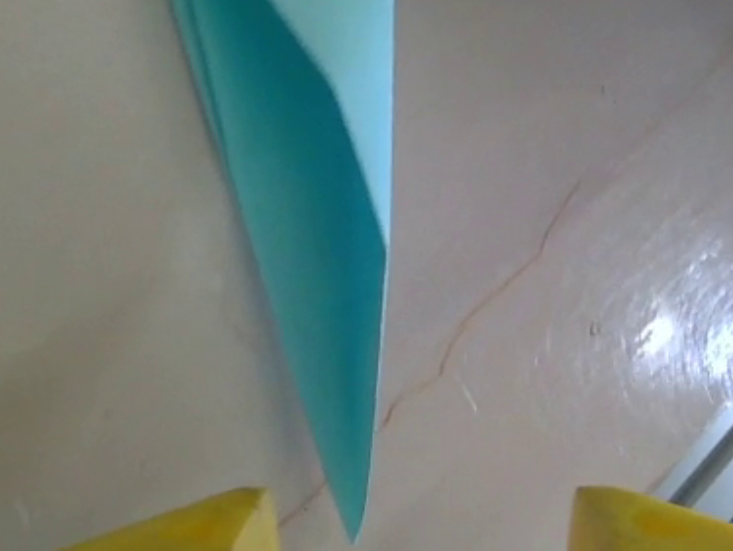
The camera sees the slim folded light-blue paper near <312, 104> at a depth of 11 cm.
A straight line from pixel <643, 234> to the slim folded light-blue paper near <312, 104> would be 9 cm long.
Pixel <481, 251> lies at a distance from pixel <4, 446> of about 8 cm.
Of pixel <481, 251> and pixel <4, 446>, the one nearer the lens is pixel <4, 446>.
